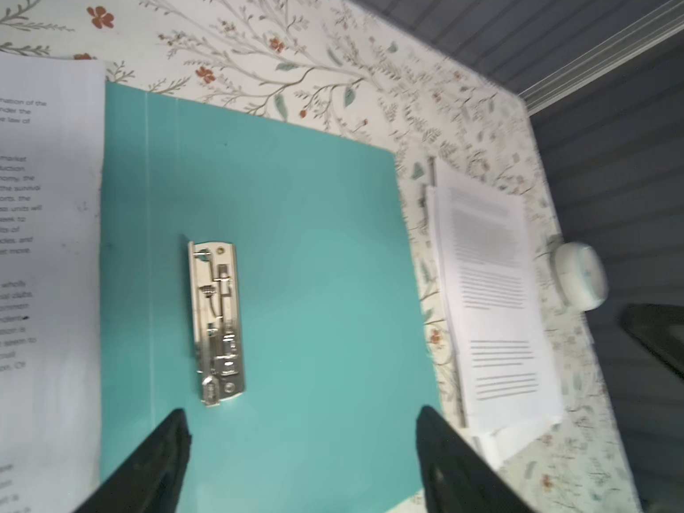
Scanning the picture left to right like English text, which would you reach first, the metal clip located at <214, 280> or the page located at <506, 365>? Answer: the metal clip
Suppose a sound pulse were emitted from the camera. Which would it hit later, the page located at <506, 365> or the folder located at <305, 448>? Answer: the page
If I tell a helper to swap the page located at <506, 365> with the metal clip located at <214, 280>, in which direction would they carry the page located at <506, 365> across the image, right or left? Answer: left
Suppose the metal clip located at <214, 280> and the page located at <506, 365> traded spots. Would the metal clip located at <214, 280> then be nearer the camera than the page located at <506, 365>? Answer: no
